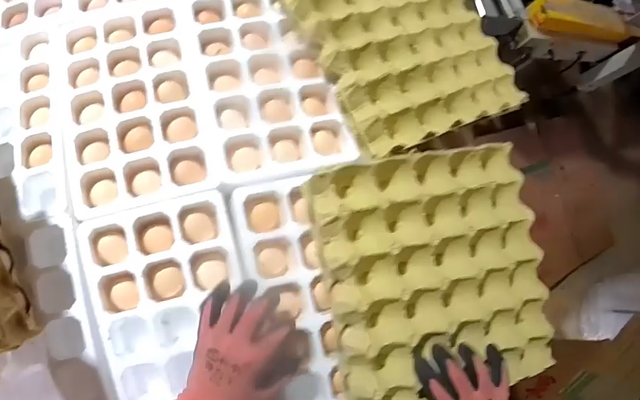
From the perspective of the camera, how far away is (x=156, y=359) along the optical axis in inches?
17.74

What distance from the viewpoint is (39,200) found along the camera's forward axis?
1.650 feet

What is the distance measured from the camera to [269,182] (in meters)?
0.526

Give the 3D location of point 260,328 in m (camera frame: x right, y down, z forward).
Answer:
(-0.060, 0.130, 0.432)

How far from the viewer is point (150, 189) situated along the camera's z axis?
51.0 cm

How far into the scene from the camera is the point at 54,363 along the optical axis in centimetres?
41.5

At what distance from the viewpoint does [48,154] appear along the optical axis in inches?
18.64

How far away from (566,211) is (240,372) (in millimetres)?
1792

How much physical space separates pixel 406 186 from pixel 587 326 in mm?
1560

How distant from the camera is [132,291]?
469 millimetres

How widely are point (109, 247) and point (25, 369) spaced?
0.616 feet

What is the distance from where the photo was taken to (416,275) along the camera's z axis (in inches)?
19.59

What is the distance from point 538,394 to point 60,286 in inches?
39.78

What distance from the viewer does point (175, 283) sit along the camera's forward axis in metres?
0.497

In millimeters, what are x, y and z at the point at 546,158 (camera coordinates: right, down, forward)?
(1044, -218, 1828)

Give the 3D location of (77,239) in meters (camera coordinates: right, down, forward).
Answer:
(-0.284, 0.041, 0.458)

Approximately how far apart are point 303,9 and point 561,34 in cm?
87.6
